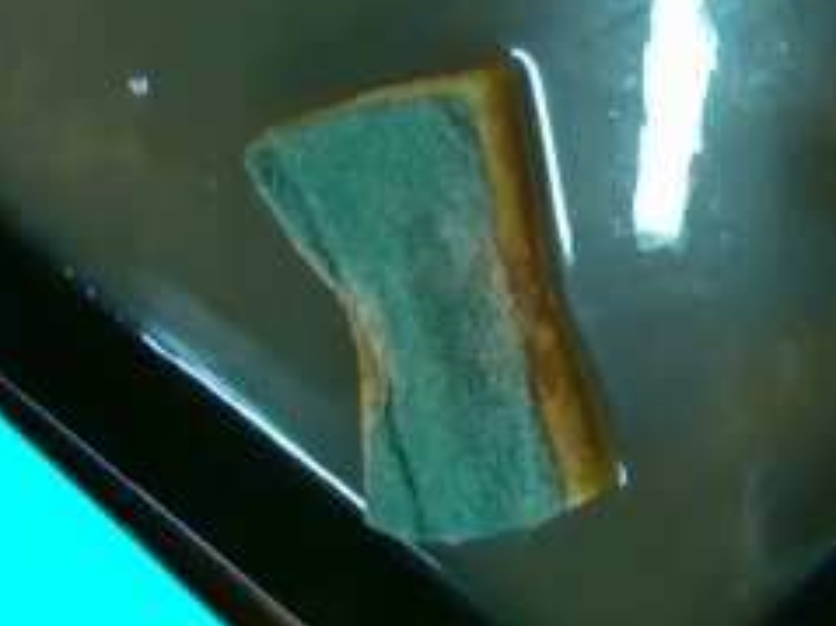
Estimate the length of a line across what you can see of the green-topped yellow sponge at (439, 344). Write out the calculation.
Physical span ≈ 9.3 cm
Edge pixels: (379, 93), (485, 532)
Span in the image = √((485 - 379)² + (532 - 93)²) = 452 px
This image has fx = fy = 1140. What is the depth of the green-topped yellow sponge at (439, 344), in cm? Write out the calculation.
Distance = focal length · physical span / span in the image = 1140 · 9.3 / 452 = 23.5 cm
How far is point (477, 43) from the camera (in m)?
0.238
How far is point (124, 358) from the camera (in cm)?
27.5
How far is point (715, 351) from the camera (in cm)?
24.4
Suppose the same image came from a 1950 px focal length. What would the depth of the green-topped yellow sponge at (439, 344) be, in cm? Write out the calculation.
Distance = focal length · physical span / span in the image = 1950 · 9.3 / 452 = 40.1 cm
